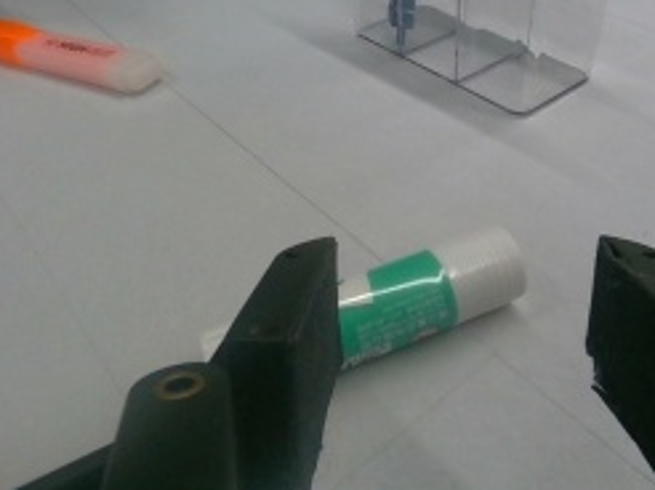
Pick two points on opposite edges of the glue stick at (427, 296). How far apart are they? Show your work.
Physical size ≈ 2.5 cm
Edge pixels: (410, 253), (440, 330)
Apparent size = √((440 − 410)² + (330 − 253)²) = 83 px
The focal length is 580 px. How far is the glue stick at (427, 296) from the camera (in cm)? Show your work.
Depth = focal length × physical size ÷ apparent size = 580 × 2.5 ÷ 83 = 17.5 cm
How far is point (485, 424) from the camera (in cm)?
16.4
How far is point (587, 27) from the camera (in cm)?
26.9
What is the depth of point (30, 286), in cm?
20.2
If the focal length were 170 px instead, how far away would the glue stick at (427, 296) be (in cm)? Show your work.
Depth = focal length × physical size ÷ apparent size = 170 × 2.5 ÷ 83 = 5.1 cm
